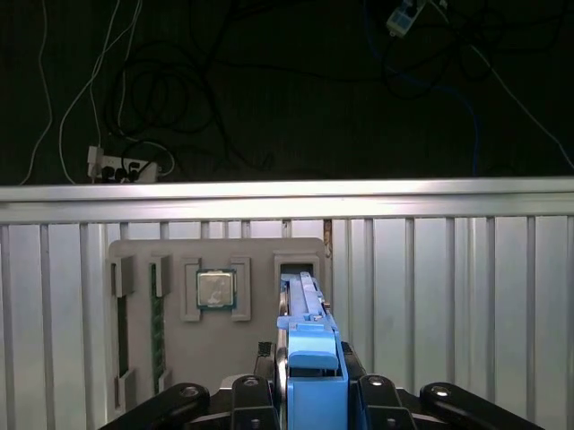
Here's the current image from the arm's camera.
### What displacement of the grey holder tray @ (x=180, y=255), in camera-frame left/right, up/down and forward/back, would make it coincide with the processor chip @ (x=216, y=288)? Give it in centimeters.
Right 3.6 centimetres, down 2.9 centimetres and back 1.0 centimetres.

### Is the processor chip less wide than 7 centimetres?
Yes.

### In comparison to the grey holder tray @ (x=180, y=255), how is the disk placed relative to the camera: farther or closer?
Closer.

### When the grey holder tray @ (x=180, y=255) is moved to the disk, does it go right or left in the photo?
Right.

